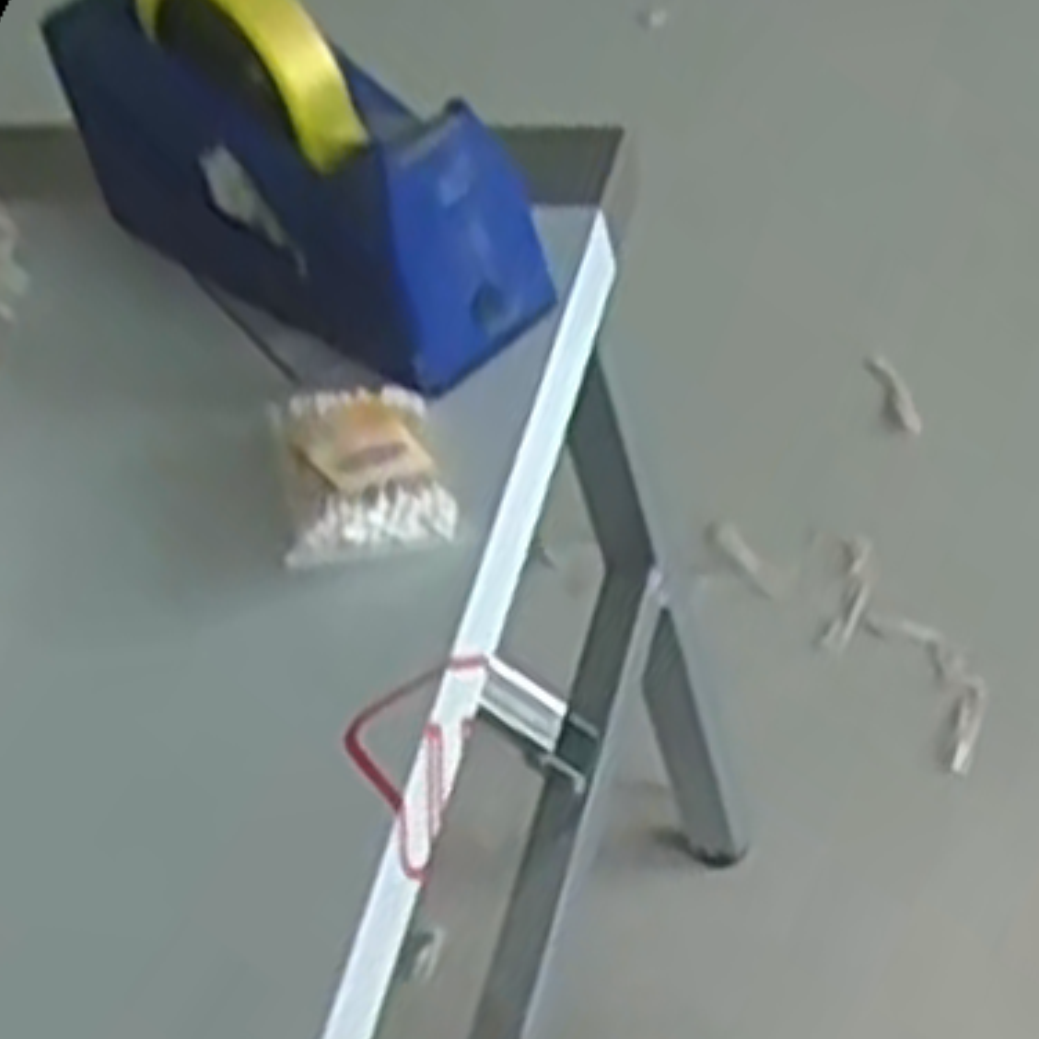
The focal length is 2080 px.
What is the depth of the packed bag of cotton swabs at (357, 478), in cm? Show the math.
Edges: (288, 493), (453, 494)
Physical size: about 5.9 cm
Size in the image = sqrt((453 - 288)^2 + (494 - 493)^2) = 165 px
Depth = focal length * physical size / size in the image = 2080 * 5.9 / 165 = 74.4 cm
